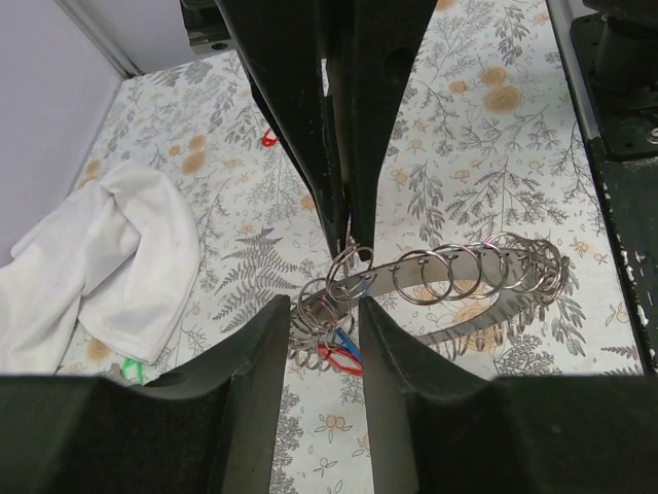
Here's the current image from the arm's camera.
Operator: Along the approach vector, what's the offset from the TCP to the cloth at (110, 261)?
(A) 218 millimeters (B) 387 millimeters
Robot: (A)
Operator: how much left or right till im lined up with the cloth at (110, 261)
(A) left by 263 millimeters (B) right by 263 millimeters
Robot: (A)
